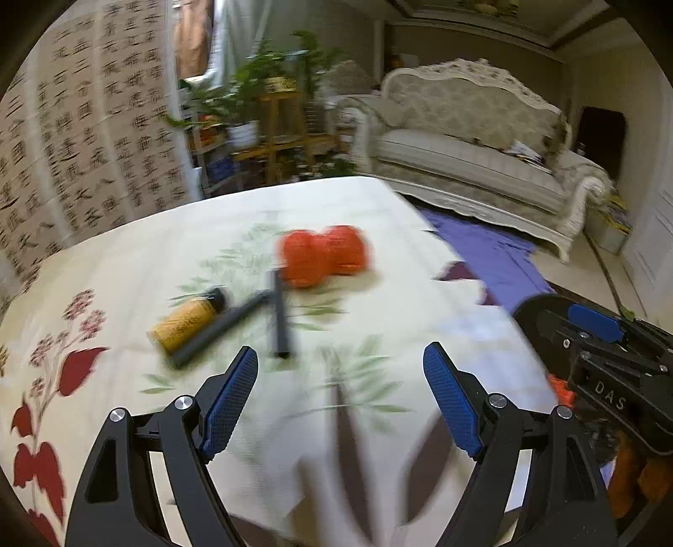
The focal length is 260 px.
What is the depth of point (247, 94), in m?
0.966
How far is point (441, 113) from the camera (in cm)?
159.8
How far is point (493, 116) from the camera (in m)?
1.417
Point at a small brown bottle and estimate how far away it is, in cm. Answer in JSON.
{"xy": [197, 312], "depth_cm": 17.2}
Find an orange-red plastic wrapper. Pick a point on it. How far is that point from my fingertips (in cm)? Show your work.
Where the fingertips would meet: at (339, 350), depth ≈ 13.1 cm
Orange-red plastic wrapper: at (347, 245), depth ≈ 21.4 cm
Forward = object depth - fingertip depth = 21.4 - 13.1 = 8.3 cm
Right of the fingertips ≈ 0.6 cm
Down from the fingertips ≈ -6.6 cm
Total distance = √(forward² + right² + down²) = √(8.3² + 0.6² + (-6.6)²) = 10.6 cm
